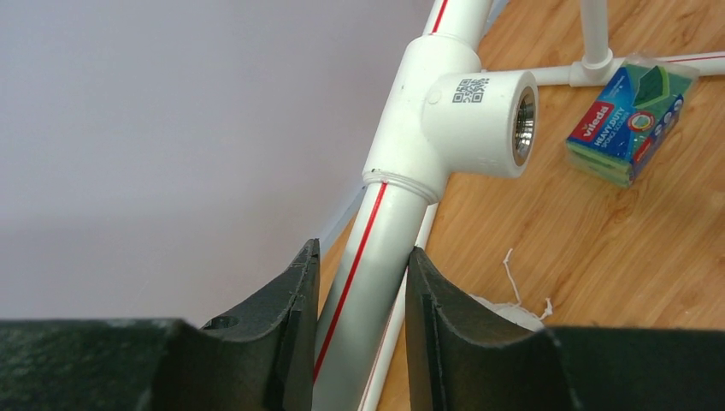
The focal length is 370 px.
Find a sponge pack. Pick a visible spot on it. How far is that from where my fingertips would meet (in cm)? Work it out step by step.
Where the fingertips would meet: at (365, 252), depth ≈ 14.9 cm
Sponge pack: at (630, 119), depth ≈ 40.8 cm
Ahead = object depth − fingertip depth = 40.8 − 14.9 = 25.9 cm
Right of the fingertips ≈ 29.3 cm
Down from the fingertips ≈ -11.8 cm
Straight-line distance = √(ahead² + right² + down²) = √(25.9² + 29.3² + (-11.8)²) = 40.8 cm
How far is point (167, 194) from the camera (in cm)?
48.1
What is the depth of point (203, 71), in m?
0.438
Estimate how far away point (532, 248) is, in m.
0.478
